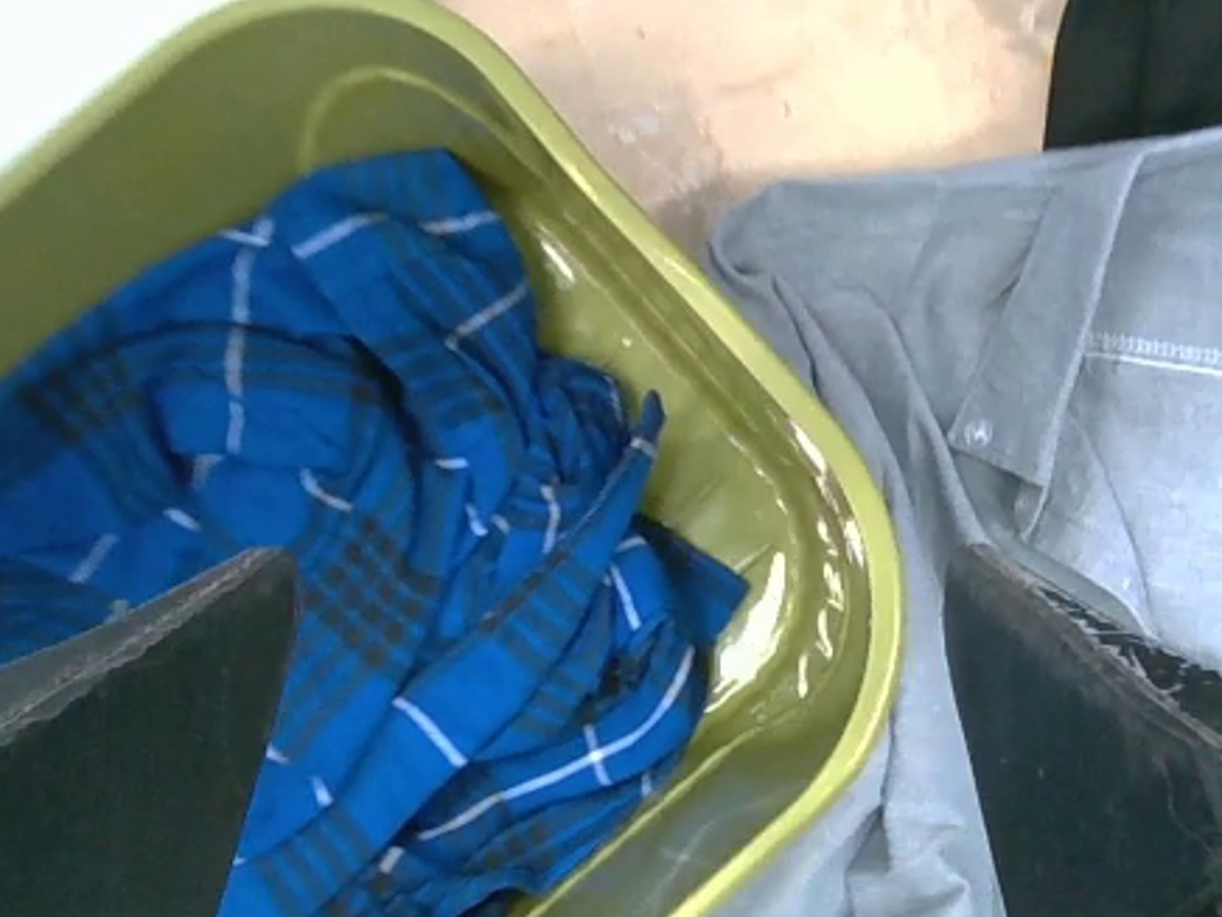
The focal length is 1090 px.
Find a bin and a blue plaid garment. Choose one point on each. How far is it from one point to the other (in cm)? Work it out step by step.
Bin: at (287, 82), depth: about 33.6 cm
Blue plaid garment: at (323, 388), depth: about 38.0 cm
Gap across the image: about 9.5 cm
Depth gap = 38.0 - 33.6 = 4.4 cm
Distance = sqrt(gap across the image^2 + depth gap^2) = sqrt(9.5^2 + 4.4^2) = 10.5 cm
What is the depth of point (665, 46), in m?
0.470
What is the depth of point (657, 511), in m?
0.423
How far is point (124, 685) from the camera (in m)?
0.100
